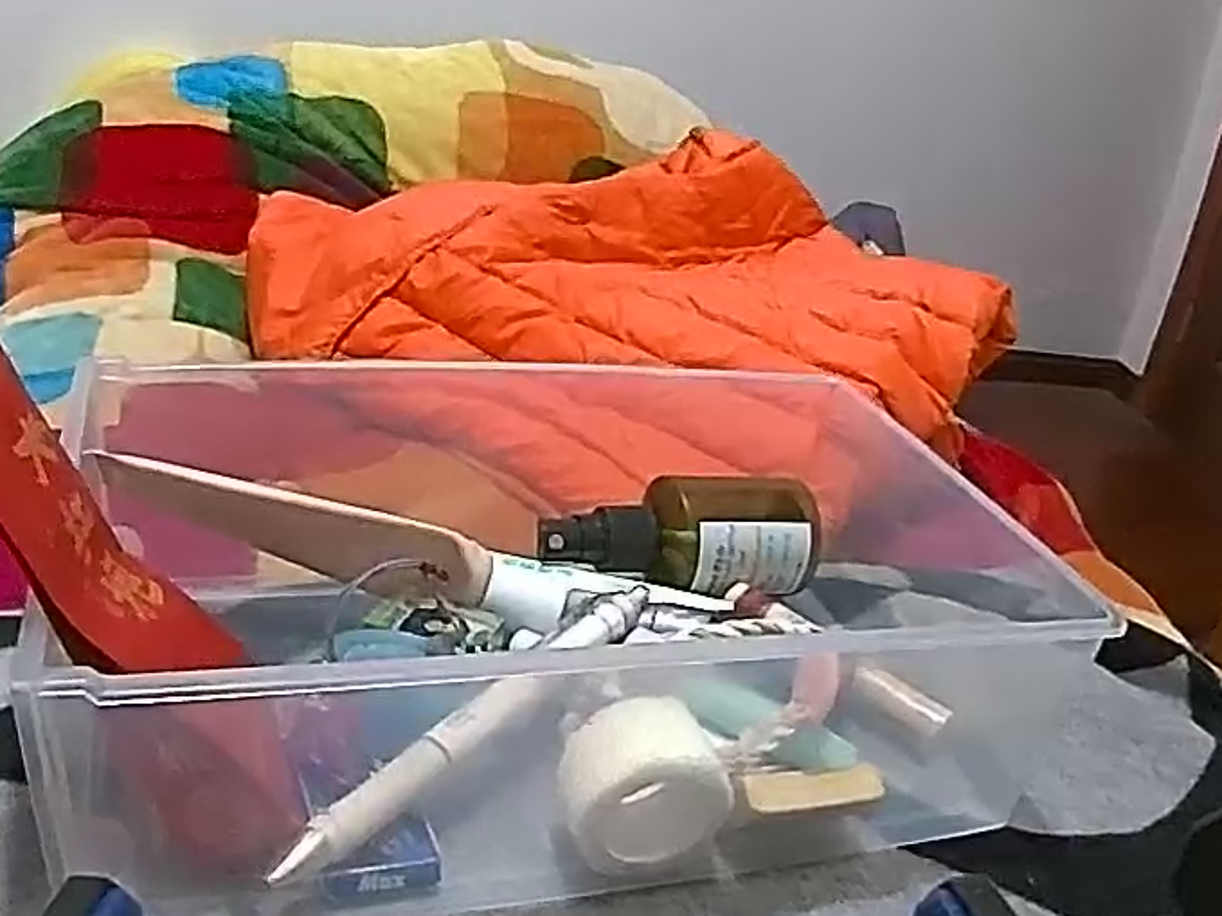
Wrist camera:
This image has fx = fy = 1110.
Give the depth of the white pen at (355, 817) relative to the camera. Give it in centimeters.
21.9 cm

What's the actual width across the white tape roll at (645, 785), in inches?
1.4 in

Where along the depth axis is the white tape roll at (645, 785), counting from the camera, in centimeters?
23.7 cm

